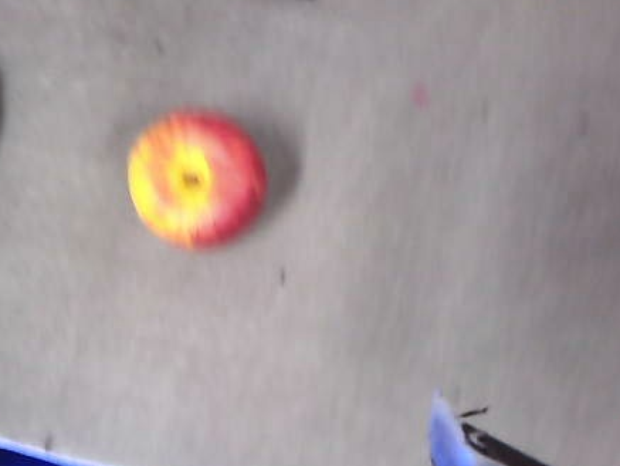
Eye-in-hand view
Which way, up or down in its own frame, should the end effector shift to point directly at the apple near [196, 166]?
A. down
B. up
B. up
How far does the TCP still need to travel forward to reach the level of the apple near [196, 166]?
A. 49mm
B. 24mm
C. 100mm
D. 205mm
D. 205mm
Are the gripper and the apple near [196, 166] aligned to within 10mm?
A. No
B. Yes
A. No
